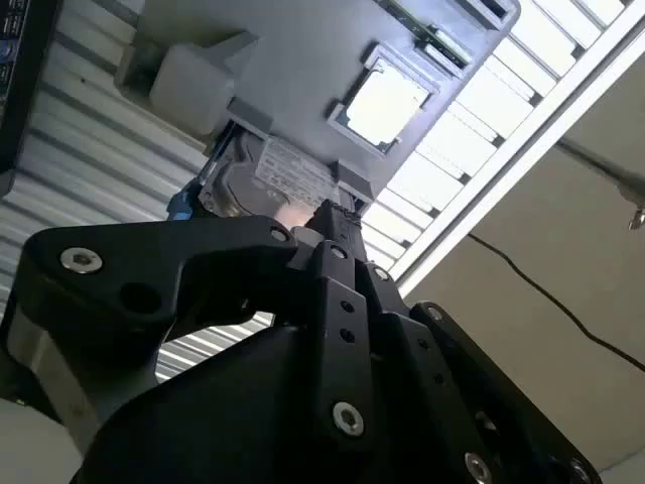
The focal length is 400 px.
distance camera the surface at <42, 101>
Roughly is fine.
=> 30 centimeters or so.
Along the viewing direction, how far away is the surface at <163, 183>? Roughly is fine.
=> About 34 centimeters.
Could you estimate how far the surface at <119, 102> is from the camera? Roughly is fine.
=> Approximately 30 centimeters.
Which is further into the scene, the surface at <366, 340> or the surface at <382, 57>?
=> The surface at <382, 57> is deeper.
The surface at <633, 270> — depth? Roughly is fine.
=> Approximately 109 centimeters.
For the log: distance between the surface at <42, 101> and the surface at <163, 183>? Roughly is fine.
=> Somewhere around 10 centimeters.
depth from camera for the surface at <420, 143>
Roughly is fine.
=> I'd say 32 centimeters.
